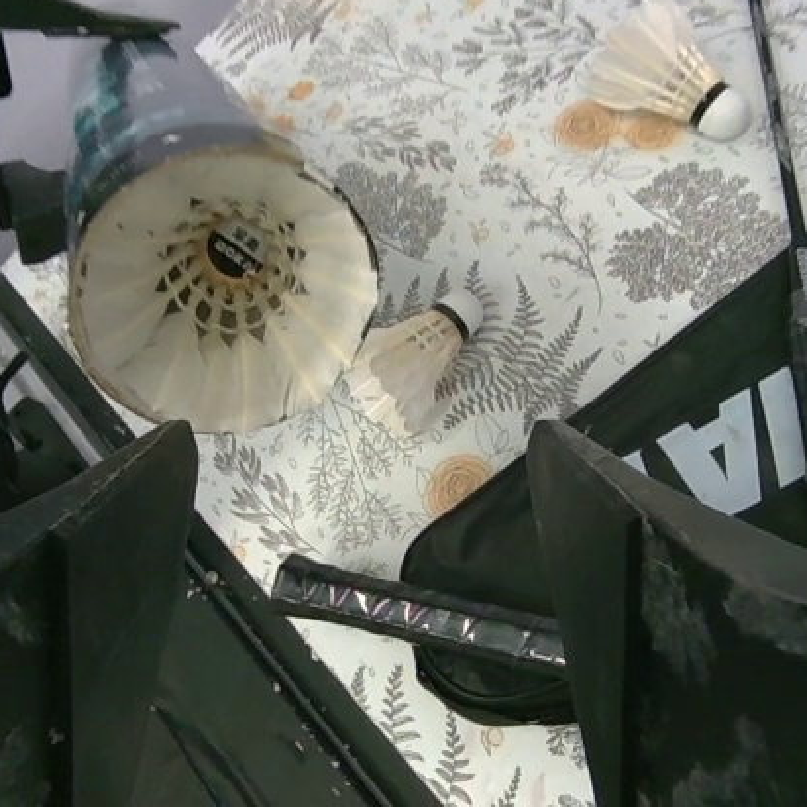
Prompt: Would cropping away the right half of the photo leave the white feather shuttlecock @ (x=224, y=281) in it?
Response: Yes

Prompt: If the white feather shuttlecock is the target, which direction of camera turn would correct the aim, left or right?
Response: Left

